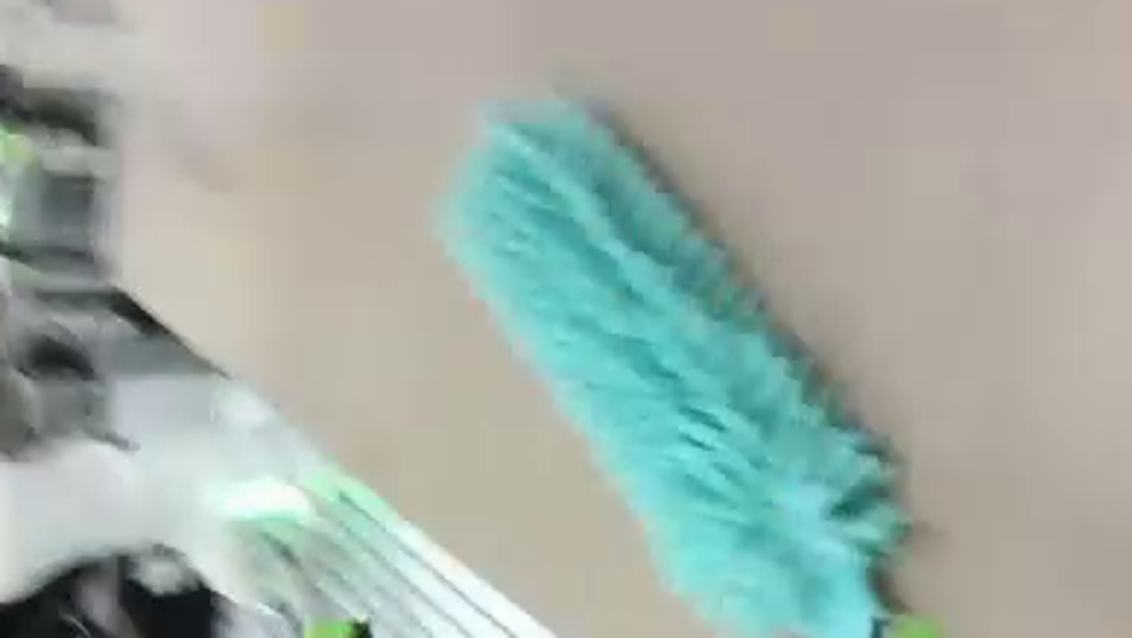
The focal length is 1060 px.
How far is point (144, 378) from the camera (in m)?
2.50
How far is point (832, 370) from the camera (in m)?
0.43
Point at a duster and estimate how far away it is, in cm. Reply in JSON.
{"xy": [671, 378], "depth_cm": 45.8}
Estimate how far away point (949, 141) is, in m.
0.38
